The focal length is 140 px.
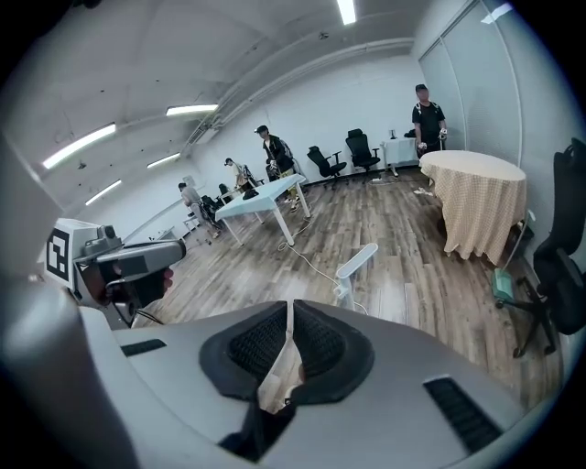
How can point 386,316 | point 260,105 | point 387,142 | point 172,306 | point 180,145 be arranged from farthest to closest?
point 180,145
point 260,105
point 387,142
point 172,306
point 386,316

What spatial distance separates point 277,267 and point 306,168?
3.311 m

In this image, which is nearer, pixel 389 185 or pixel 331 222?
pixel 331 222

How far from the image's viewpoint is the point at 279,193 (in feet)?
5.394

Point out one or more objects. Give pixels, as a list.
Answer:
- handle (358,260)

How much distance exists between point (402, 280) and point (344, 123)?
3596 millimetres

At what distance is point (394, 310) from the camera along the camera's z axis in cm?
76.8

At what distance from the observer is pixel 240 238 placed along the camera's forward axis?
9.169ft

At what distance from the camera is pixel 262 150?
13.264 feet

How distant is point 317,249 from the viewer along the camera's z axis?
1.647 meters

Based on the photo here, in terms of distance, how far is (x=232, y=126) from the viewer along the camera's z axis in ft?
12.568

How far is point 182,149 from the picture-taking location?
3919 millimetres

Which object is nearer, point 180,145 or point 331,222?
point 331,222

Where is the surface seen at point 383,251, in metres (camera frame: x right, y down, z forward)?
(0.927, 0.190, 1.234)

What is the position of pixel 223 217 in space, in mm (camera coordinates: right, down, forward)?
(-1106, -249, 2132)

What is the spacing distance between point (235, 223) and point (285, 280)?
3018 millimetres

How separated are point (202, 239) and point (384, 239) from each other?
450.2 cm

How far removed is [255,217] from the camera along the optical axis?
3.560 meters
